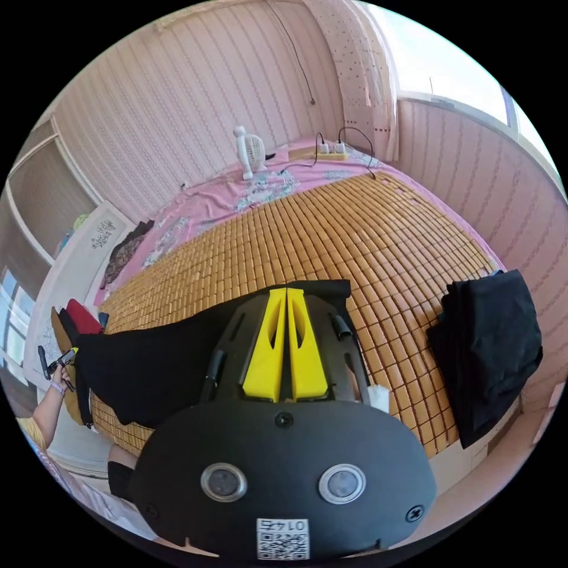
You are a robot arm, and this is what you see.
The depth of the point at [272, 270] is 417 mm.
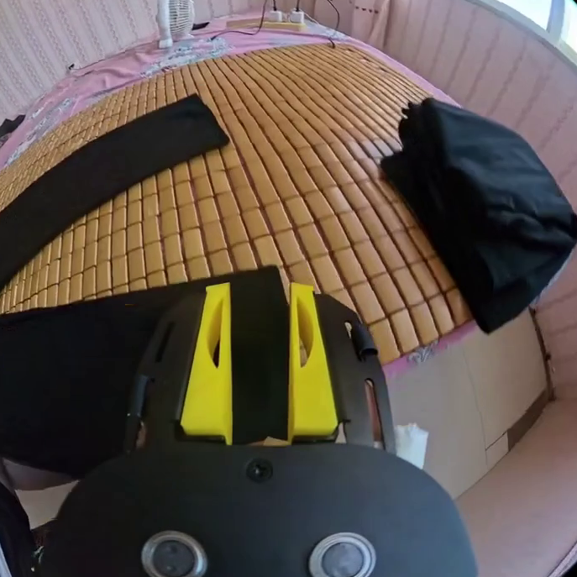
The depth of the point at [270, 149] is 290 mm.
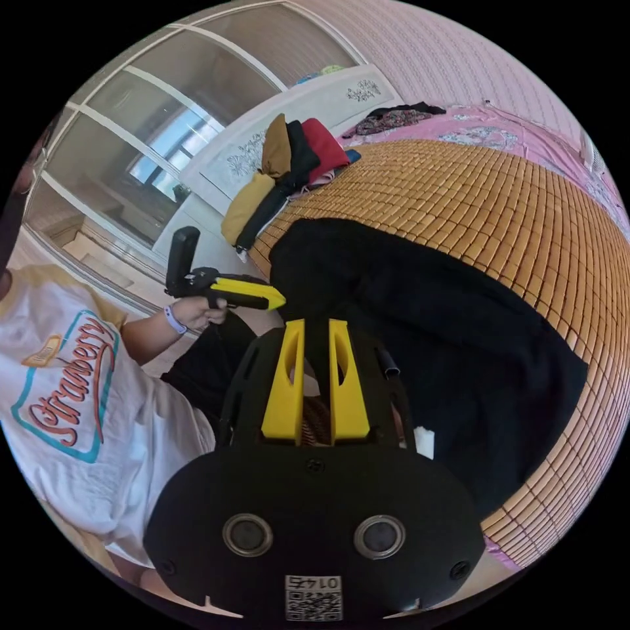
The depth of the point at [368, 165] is 530 mm.
